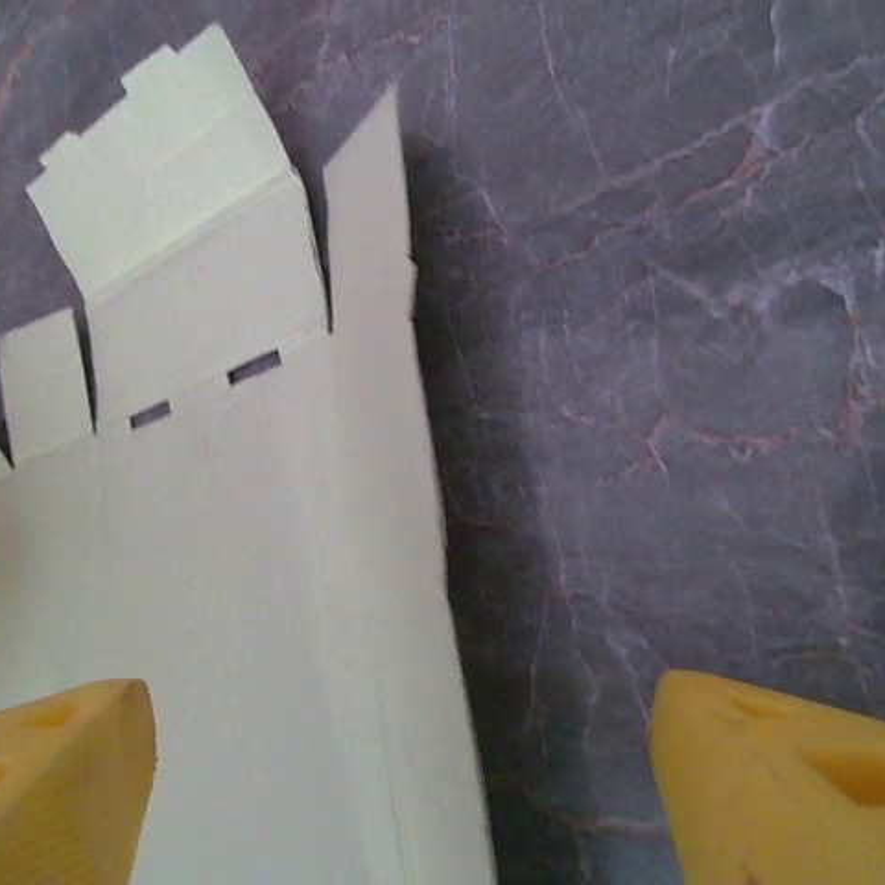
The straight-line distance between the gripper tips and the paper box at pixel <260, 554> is 9.5 centimeters.
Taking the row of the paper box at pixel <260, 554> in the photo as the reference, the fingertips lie below it.
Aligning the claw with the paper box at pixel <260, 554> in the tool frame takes 3.5 centimeters left and 3.4 centimeters down.
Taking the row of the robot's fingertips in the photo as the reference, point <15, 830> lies below it.
